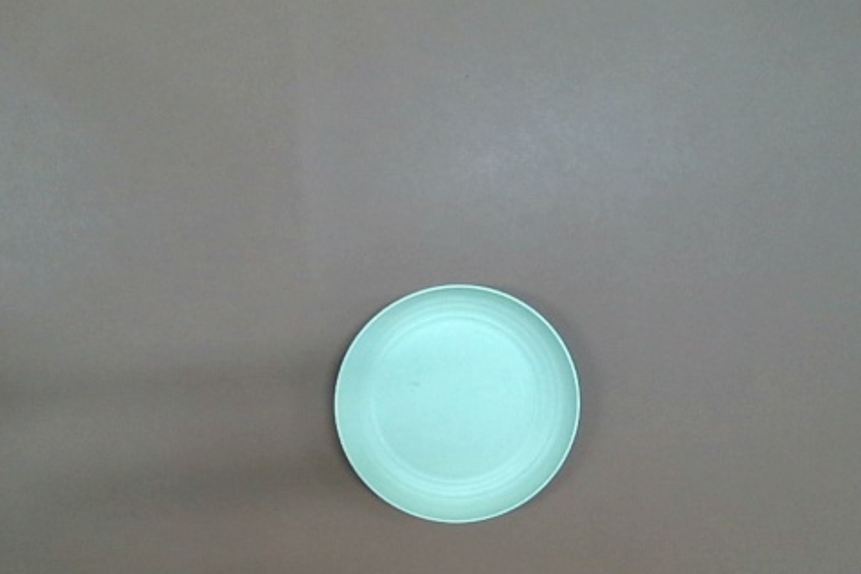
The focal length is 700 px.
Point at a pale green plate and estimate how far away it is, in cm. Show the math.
Location: (456, 403)
Opposite edges: (371, 489), (543, 318)
Span in the image = sqrt((543 - 371)^2 + (489 - 318)^2) = 243 px
Actual span ≈ 22.7 cm
Depth = focal length * actual span / span in the image = 700 * 22.7 / 243 = 65.4 cm
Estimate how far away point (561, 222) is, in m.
0.629
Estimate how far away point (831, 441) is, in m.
0.664
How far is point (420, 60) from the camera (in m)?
0.605
